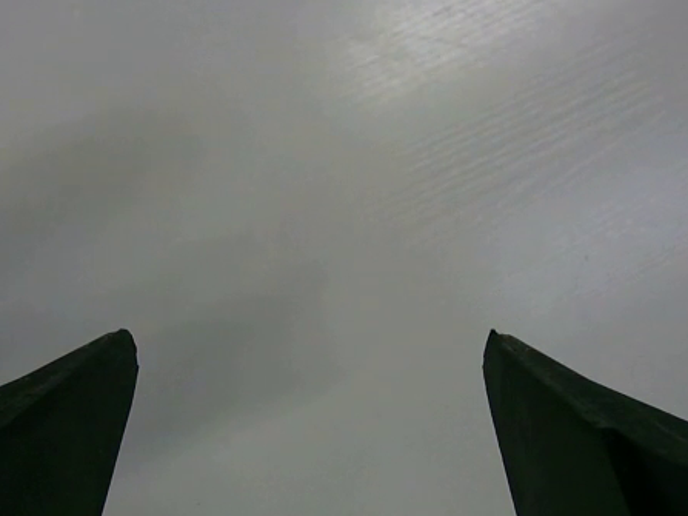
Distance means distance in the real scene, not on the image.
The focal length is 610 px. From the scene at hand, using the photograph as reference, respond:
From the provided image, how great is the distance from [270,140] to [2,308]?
14.5 centimetres

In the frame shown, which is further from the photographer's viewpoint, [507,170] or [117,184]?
[507,170]

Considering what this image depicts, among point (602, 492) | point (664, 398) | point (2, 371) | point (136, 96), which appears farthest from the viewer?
point (664, 398)

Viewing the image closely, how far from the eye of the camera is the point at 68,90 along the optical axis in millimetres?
252

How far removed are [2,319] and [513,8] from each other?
26.9 centimetres

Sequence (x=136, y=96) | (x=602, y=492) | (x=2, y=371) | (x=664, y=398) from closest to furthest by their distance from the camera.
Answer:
(x=602, y=492)
(x=136, y=96)
(x=2, y=371)
(x=664, y=398)

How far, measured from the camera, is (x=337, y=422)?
1.006ft

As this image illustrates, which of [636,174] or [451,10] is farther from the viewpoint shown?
[636,174]

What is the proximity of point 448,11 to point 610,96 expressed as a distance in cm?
8.7

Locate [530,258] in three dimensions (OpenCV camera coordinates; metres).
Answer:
(0.091, 0.000, 0.298)

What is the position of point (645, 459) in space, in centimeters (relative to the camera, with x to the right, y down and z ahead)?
(3.7, 2.5, 7.3)

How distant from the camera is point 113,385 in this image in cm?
13.3

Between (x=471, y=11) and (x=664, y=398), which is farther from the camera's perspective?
(x=664, y=398)

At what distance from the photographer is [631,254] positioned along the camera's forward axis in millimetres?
304

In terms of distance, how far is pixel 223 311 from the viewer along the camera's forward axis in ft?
0.93

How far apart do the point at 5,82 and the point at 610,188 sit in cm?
27.6

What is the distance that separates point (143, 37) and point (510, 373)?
0.20m

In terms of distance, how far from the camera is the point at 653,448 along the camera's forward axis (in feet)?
0.25

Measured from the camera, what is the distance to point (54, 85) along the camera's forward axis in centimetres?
25.1

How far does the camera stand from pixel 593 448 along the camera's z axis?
0.09m

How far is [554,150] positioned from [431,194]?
0.06 meters

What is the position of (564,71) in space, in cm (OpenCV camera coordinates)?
(10.0, -8.5, 27.7)

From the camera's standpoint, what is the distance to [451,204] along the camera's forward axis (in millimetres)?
286
